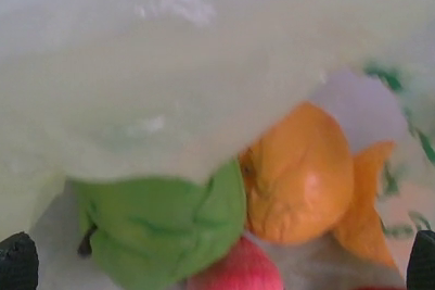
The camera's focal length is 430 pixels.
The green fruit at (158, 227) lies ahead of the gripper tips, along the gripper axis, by 3.6 centimetres.
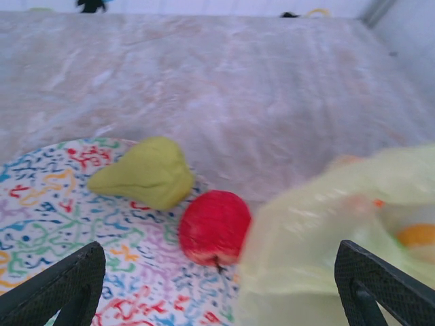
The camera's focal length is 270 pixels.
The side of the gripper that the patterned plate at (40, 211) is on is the left.
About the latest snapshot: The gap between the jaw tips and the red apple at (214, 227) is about 11.5 centimetres.
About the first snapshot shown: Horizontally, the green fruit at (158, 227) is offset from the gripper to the left.
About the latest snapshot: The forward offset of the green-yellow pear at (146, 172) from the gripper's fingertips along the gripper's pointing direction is 11.6 centimetres.
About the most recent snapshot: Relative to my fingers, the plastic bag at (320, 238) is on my right.
